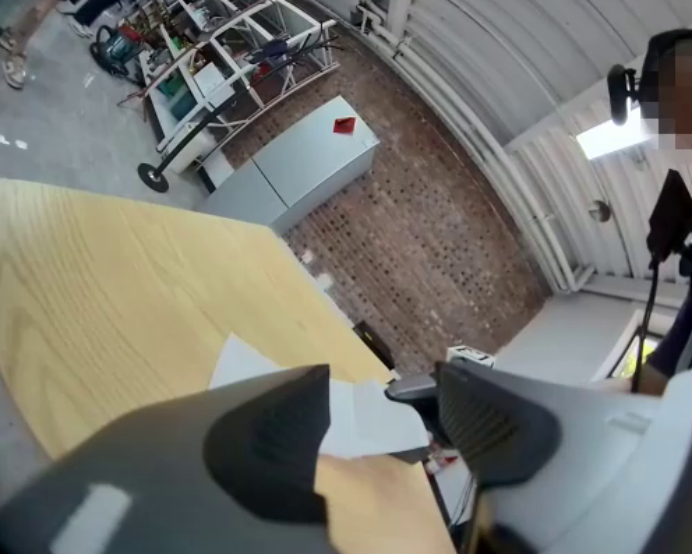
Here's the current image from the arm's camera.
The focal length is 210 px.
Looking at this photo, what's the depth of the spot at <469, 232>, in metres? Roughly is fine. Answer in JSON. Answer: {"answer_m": 2.0}
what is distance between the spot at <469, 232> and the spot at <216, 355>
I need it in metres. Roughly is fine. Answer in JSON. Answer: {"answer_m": 2.3}
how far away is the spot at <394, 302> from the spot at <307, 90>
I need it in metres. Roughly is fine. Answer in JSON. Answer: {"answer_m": 2.6}
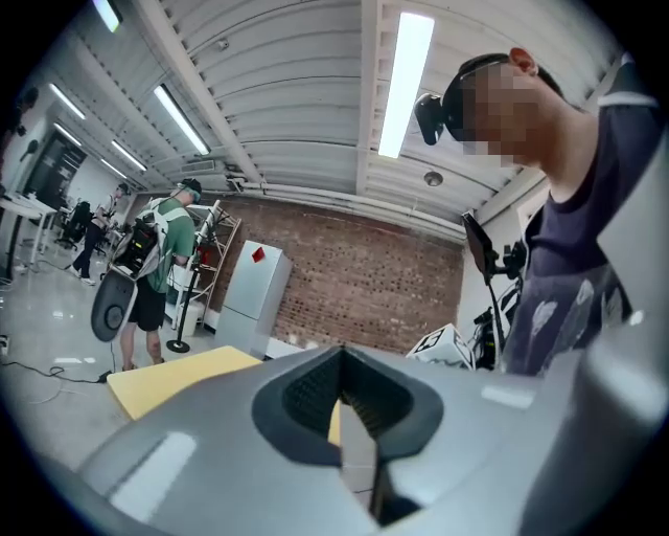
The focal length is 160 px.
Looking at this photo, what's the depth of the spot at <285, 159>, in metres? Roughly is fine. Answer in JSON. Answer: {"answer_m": 2.1}
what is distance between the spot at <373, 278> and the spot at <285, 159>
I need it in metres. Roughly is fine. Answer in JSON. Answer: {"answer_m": 2.3}
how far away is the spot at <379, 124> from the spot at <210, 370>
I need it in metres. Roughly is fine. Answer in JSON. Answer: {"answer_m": 2.3}
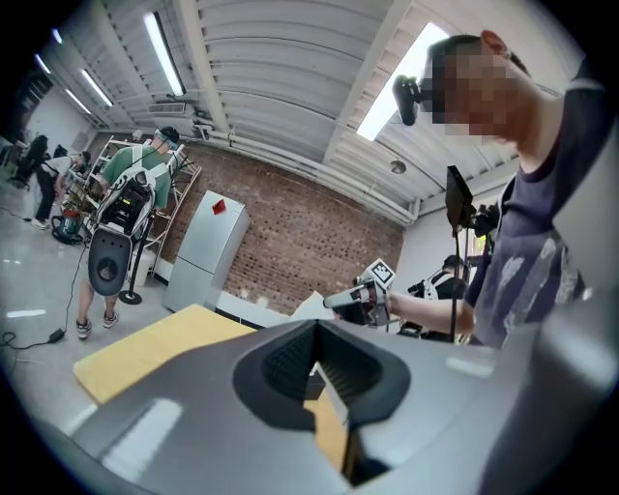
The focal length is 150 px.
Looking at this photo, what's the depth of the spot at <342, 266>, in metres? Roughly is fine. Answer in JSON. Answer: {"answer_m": 2.3}
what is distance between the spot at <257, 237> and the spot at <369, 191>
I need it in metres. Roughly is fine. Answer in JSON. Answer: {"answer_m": 1.8}
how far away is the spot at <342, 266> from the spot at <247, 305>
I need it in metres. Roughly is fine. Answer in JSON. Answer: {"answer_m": 1.6}
